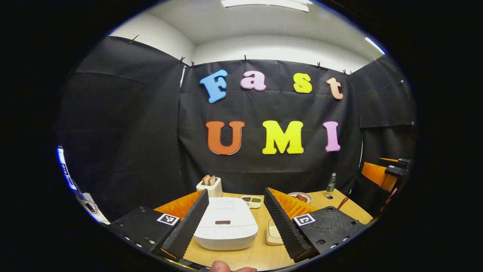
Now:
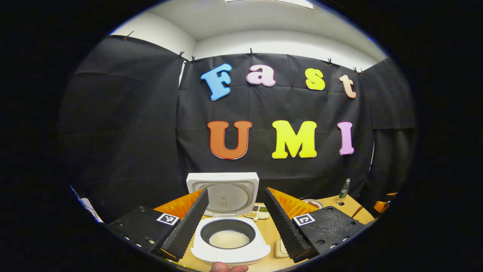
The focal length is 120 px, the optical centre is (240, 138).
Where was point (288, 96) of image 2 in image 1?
[277, 98]
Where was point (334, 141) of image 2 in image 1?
[320, 139]
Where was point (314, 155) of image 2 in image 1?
[301, 151]
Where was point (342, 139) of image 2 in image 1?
[327, 137]
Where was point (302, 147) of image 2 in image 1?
[289, 144]
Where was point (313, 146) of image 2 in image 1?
[300, 143]
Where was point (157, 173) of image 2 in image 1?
[160, 168]
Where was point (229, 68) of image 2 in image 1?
[225, 73]
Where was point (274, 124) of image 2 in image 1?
[264, 123]
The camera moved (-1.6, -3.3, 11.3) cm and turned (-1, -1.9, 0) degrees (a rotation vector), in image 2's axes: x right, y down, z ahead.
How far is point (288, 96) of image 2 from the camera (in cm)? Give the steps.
Match in image 1: (277, 98)
Lens distortion: too large to triangulate
Estimated depth ≈ 78.1 cm
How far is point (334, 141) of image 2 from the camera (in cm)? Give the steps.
Match in image 1: (320, 139)
Lens distortion: too large to triangulate
Estimated depth ≈ 71.4 cm
